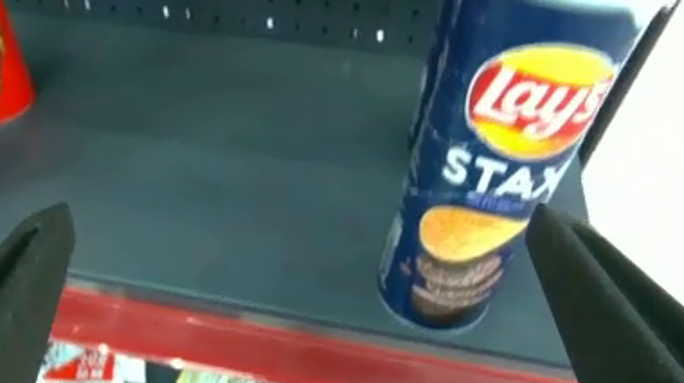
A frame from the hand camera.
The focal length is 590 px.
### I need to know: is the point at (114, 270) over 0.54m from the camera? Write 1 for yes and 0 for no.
0

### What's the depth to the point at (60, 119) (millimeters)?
449

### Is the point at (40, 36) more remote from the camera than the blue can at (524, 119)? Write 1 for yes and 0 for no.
1

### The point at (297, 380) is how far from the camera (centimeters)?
34.3

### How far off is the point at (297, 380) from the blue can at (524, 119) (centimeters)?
19.9

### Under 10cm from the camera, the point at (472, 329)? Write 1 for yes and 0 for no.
0

